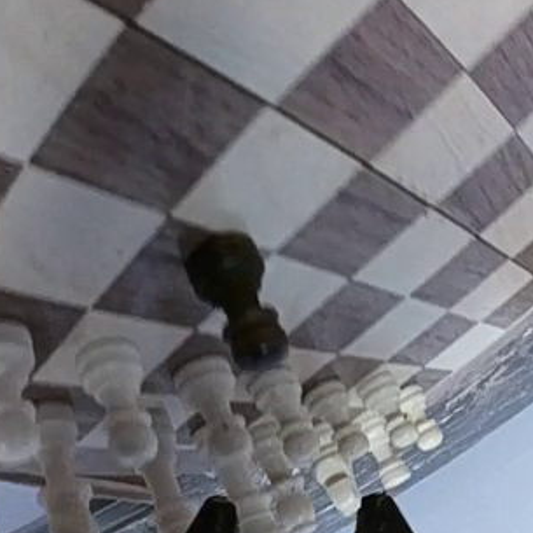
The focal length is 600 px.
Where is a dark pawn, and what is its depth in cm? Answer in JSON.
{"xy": [226, 268], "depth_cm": 11.8}
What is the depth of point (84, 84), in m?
0.08
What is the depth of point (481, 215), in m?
0.16
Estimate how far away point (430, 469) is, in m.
0.56
